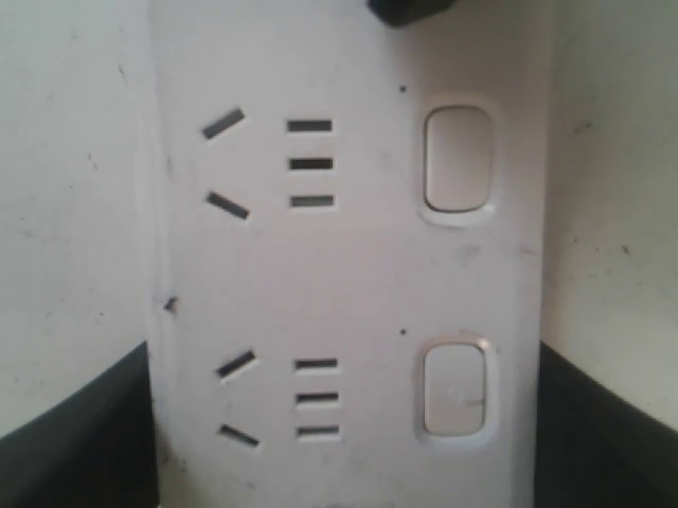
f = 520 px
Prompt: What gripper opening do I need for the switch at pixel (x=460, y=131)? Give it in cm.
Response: It measures about 1.1 centimeters.

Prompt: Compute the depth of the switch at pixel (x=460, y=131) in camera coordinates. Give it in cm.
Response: About 8.0 centimeters.

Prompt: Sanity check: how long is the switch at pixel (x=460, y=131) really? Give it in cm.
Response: It measures roughly 1.6 centimeters.

